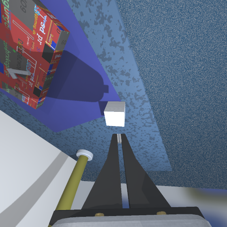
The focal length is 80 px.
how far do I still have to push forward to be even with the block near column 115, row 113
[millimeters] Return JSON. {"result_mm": 77}
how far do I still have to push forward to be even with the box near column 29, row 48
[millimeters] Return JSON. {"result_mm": 112}
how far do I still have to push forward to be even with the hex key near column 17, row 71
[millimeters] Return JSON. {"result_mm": 119}
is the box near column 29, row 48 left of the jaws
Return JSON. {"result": true}
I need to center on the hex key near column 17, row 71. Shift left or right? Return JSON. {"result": "left"}
